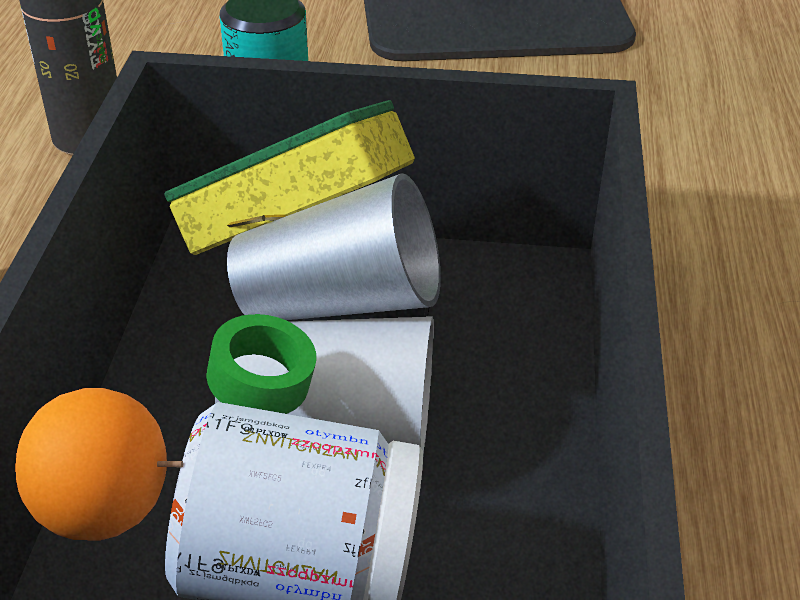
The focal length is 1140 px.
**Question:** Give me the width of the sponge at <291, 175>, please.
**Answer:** roughly 3.6 cm

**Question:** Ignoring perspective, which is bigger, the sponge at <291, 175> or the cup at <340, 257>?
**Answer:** the sponge

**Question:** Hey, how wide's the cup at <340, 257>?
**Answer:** roughly 5.6 cm

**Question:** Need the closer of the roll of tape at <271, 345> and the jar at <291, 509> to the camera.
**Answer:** the jar

